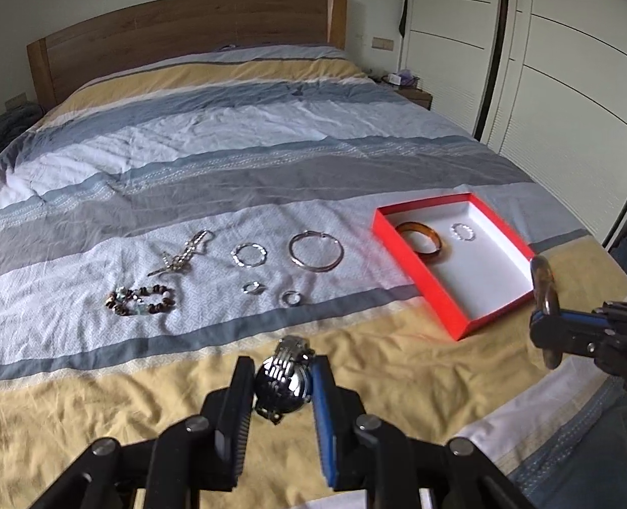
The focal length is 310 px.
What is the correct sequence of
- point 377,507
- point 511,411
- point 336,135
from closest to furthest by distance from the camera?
point 377,507
point 511,411
point 336,135

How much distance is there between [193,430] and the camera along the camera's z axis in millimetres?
69

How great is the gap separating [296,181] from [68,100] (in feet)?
4.316

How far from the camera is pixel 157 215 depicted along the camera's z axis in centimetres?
43.1

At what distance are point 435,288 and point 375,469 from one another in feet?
0.967

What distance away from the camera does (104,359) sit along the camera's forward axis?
9.99 inches

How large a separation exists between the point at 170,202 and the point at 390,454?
48.9 cm

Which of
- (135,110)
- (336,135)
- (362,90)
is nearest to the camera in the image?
(336,135)

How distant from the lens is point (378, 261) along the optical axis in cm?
39.8

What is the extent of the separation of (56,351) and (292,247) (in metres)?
0.323

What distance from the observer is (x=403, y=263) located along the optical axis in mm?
382

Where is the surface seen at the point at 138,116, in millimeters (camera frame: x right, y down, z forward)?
(-558, -473, 831)

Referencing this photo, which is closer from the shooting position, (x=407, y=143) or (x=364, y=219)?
(x=364, y=219)

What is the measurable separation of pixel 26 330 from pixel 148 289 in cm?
18.7

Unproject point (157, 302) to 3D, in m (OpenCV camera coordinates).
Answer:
(-0.175, 0.053, 0.316)

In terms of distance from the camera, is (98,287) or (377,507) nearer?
(377,507)

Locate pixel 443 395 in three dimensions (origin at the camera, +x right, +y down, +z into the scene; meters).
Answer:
(0.133, 0.135, 0.266)

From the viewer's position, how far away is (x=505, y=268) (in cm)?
41.1

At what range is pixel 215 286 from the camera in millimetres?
338

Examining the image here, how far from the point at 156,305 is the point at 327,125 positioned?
0.635 metres

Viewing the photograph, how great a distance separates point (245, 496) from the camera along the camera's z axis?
183 mm

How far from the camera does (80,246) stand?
1.224 feet

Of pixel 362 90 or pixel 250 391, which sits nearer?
pixel 250 391
